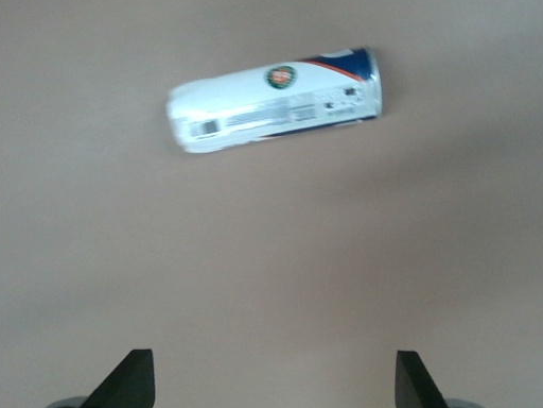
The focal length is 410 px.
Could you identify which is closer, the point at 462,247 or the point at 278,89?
the point at 278,89

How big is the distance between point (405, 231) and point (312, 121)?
0.637ft

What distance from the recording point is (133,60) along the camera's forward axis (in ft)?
1.55

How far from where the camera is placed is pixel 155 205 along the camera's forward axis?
0.52 metres

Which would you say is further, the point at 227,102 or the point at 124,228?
the point at 124,228

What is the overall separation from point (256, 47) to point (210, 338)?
1.225 feet

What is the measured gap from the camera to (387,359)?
1.817ft

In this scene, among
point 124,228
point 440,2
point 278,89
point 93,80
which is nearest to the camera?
point 278,89

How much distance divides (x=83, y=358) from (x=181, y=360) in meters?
0.14

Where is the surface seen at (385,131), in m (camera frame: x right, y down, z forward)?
(0.134, -0.085, 0.477)

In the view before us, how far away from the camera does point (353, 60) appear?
15.73 inches

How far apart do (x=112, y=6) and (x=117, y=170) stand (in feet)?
0.58

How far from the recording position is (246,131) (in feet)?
1.38

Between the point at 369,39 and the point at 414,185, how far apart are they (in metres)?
0.18

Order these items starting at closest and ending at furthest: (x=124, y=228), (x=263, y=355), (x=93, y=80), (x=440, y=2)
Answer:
(x=440, y=2) → (x=93, y=80) → (x=124, y=228) → (x=263, y=355)

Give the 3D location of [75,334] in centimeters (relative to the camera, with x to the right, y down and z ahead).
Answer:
(-26.3, 17.6, 56.6)

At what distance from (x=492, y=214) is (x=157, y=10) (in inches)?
18.02

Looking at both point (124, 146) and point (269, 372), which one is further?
point (269, 372)

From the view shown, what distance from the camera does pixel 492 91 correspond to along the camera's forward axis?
0.46m

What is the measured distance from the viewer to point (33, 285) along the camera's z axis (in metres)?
0.55

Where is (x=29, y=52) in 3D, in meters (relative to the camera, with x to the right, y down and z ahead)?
(-0.266, -0.166, 0.477)

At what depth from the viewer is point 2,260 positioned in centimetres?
54.3

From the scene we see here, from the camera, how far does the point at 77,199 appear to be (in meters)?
0.52
